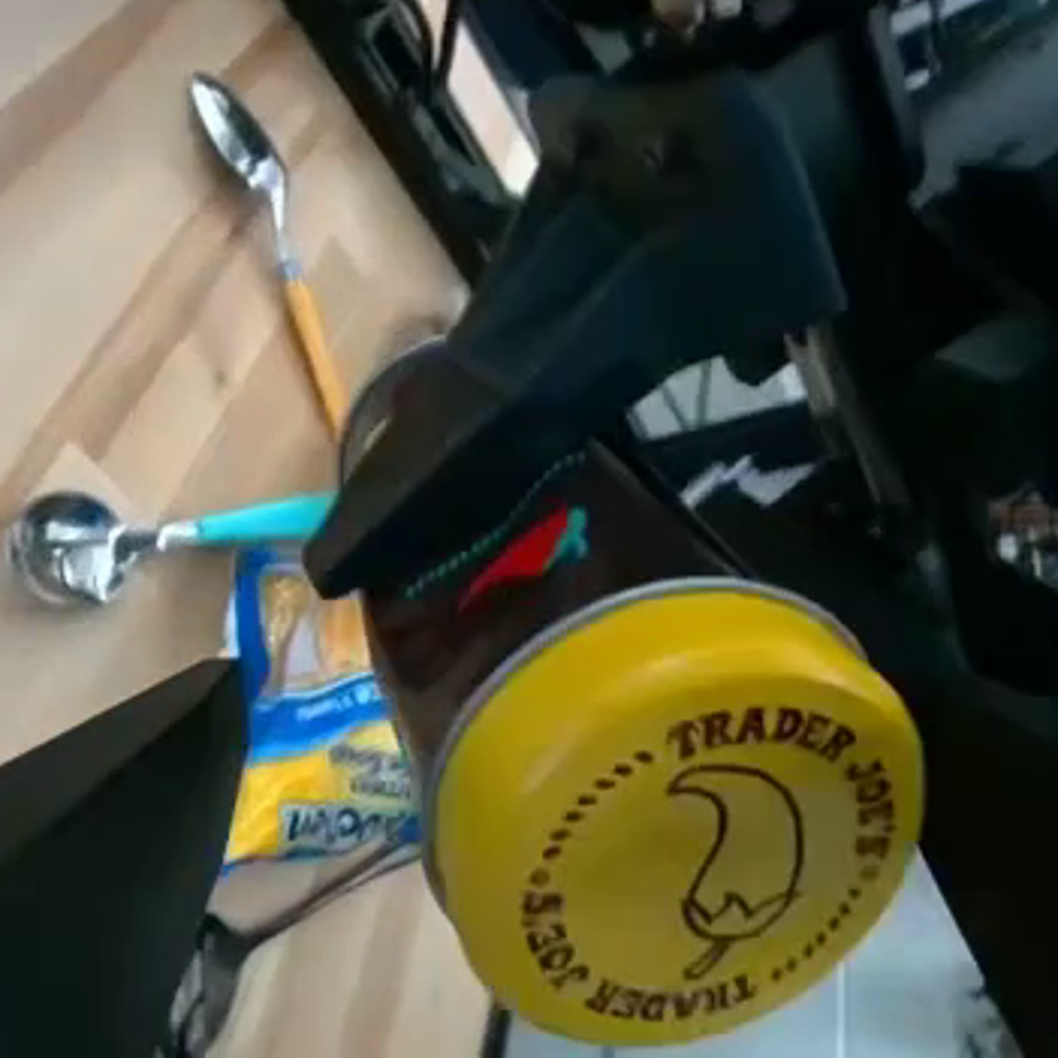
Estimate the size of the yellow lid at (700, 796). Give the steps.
Real size ≈ 4.4 cm
Edge pixels: (478, 968), (870, 666)
Size in pixels = sqrt((870 - 478)^2 + (968 - 666)^2) = 495 px
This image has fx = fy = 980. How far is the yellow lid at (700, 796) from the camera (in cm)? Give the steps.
Depth = focal length * real size / size in pixels = 980 * 4.4 / 495 = 8.7 cm
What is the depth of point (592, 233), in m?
0.138
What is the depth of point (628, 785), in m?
0.083
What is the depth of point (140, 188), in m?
0.385
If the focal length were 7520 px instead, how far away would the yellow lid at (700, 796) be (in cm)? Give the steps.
Depth = focal length * real size / size in pixels = 7520 * 4.4 / 495 = 66.8 cm
